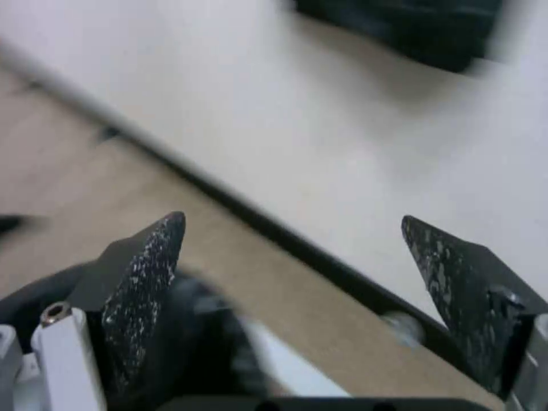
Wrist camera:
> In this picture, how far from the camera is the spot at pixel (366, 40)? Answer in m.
0.373 m
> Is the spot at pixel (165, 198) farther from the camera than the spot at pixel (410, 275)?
yes
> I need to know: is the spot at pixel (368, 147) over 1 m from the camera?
no
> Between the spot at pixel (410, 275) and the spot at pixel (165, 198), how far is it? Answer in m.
0.582 m
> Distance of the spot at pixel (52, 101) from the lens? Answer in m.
0.954 m
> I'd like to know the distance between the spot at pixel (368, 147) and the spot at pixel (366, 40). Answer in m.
0.121 m
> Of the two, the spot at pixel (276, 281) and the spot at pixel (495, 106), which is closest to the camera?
the spot at pixel (495, 106)
